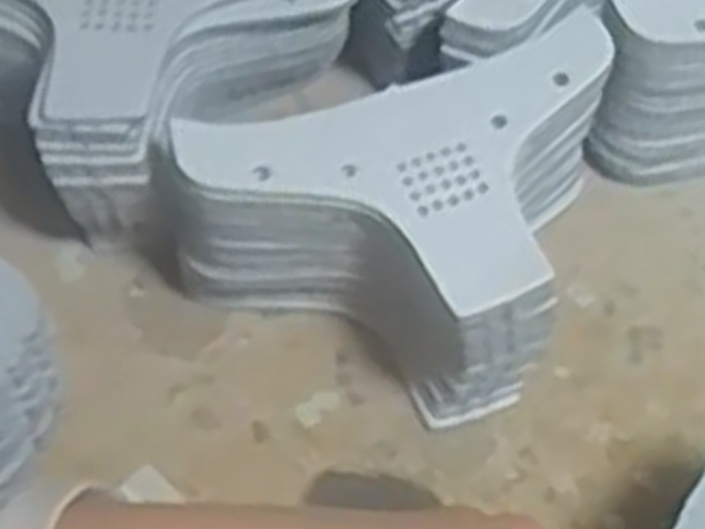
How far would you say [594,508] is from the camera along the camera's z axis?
37.1 cm

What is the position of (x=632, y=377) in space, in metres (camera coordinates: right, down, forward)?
(0.079, 0.032, 0.392)

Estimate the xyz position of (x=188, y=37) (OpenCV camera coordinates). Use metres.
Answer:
(-0.045, -0.062, 0.385)

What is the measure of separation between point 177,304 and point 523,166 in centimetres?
10.5

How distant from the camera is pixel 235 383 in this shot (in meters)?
0.39

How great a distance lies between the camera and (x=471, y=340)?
13.69 inches

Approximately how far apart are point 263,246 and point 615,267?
4.28 inches

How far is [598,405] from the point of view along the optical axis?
38.7cm

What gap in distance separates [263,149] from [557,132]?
0.08m

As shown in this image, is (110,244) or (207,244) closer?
(207,244)

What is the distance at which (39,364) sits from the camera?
1.122 ft

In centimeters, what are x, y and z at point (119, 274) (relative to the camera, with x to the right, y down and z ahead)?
(-6.7, 0.3, 40.4)

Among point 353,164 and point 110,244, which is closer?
point 353,164

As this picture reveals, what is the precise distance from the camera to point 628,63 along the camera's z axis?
1.280ft

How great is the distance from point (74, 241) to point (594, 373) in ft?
0.50

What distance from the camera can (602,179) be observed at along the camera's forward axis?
425mm

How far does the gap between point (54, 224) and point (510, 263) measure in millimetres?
142

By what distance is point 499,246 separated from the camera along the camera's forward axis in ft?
1.14

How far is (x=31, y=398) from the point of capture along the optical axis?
13.57 inches
